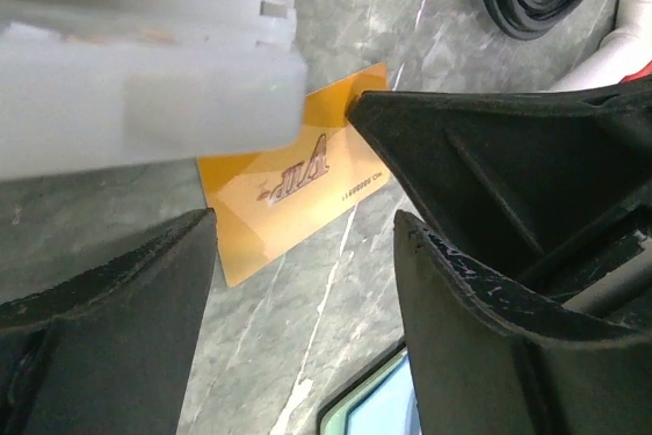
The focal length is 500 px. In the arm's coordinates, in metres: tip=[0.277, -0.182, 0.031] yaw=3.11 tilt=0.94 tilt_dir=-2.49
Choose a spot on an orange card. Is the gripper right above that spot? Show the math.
Orange card: at (283, 190)
Going straight down, the gripper lands at: (254, 197)
Error right in the image: about 0.013 m
Error up in the image: about -0.002 m
Image right, in the arm's axes = (cos(yaw), sin(yaw)) = (cos(3.11), sin(3.11)) = (-1.000, 0.032)
Image up, in the arm's axes = (-sin(yaw), cos(yaw)) = (-0.032, -1.000)
Move = error right * image right + error up * image up = 0.013 * (-1.000, 0.032) + (-0.002) * (-0.032, -1.000) = (-0.013, 0.002) m
New position = tip + move = (0.277, -0.182) + (-0.013, 0.002) = (0.264, -0.180) m
Length of the move = sqrt((-0.013)^2 + 0.002^2) = 0.013 m
Lined up (within 0.02 m)? 0.013 < 0.02, so yes
